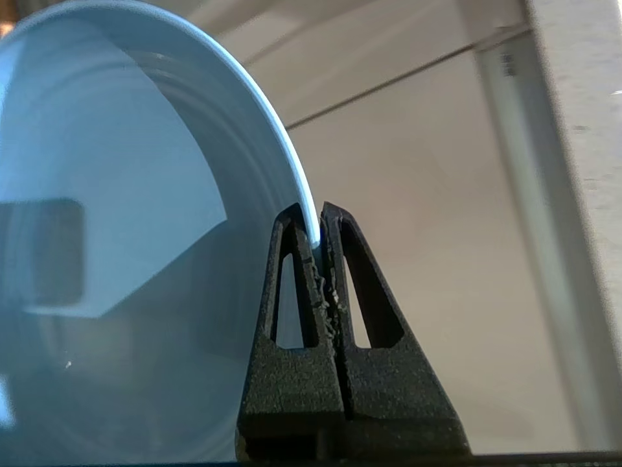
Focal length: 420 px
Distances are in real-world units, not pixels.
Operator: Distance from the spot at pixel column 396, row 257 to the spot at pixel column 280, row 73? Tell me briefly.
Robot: Roughly 165 mm.
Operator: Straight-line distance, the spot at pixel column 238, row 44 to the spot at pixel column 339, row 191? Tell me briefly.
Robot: That's roughly 141 mm.
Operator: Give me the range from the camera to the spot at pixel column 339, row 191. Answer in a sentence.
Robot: The camera is 330 mm from the spot at pixel column 339, row 191.
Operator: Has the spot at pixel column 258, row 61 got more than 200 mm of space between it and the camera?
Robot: yep
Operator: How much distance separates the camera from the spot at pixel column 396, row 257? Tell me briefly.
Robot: Roughly 320 mm.
